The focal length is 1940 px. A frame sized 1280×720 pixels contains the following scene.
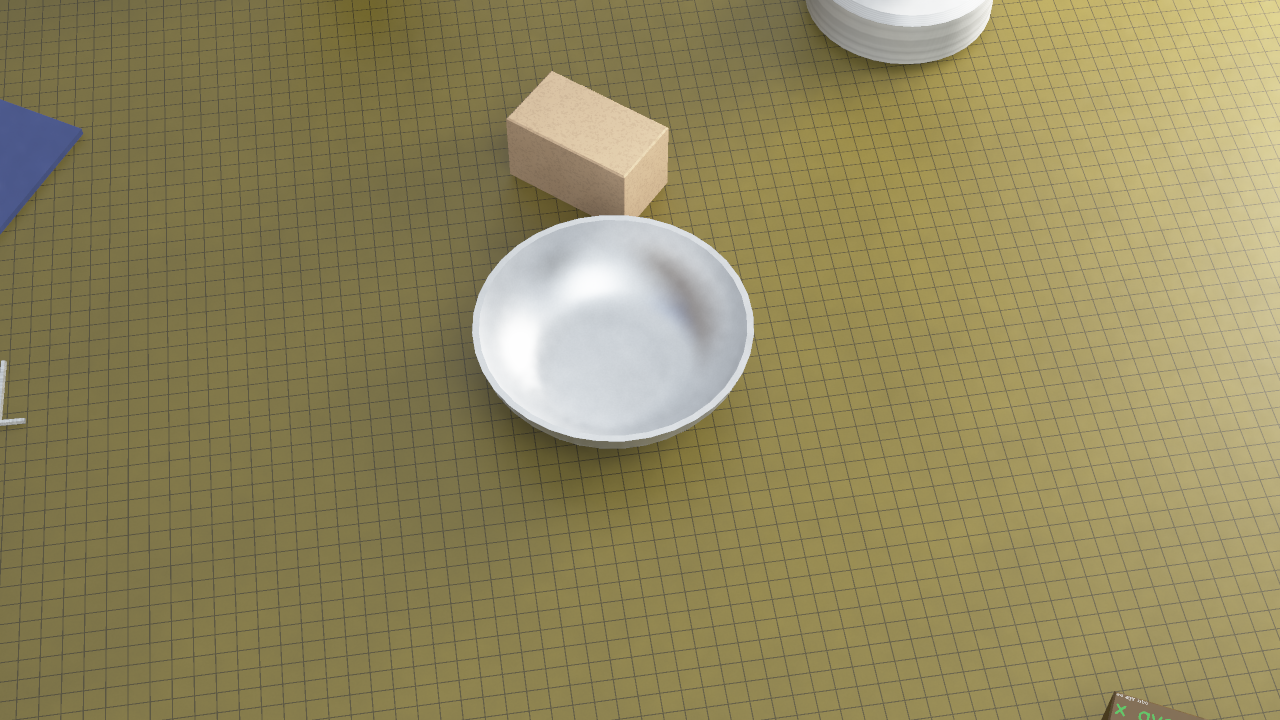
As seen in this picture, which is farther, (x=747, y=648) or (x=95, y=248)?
(x=95, y=248)

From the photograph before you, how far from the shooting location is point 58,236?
947 mm

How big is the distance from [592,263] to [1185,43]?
350mm

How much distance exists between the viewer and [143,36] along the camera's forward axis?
1.025 meters

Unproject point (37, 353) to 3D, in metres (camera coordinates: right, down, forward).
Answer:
(-0.281, -0.003, 0.906)

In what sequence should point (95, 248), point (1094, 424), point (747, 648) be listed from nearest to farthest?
point (747, 648), point (1094, 424), point (95, 248)

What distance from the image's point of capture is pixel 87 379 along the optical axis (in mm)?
897

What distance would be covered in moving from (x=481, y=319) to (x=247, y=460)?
4.82 inches

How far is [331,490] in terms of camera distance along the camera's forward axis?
863 millimetres

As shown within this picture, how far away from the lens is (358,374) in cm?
90.0

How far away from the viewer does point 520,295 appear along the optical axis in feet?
2.964

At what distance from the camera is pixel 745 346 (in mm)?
866

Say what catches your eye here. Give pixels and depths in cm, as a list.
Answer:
- box (587, 149): 92.5 cm

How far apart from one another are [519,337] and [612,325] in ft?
0.148

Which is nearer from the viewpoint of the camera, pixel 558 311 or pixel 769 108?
pixel 558 311

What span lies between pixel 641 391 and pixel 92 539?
0.825 feet

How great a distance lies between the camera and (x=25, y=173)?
0.965 m

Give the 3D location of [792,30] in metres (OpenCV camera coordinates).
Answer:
(0.081, -0.175, 1.030)
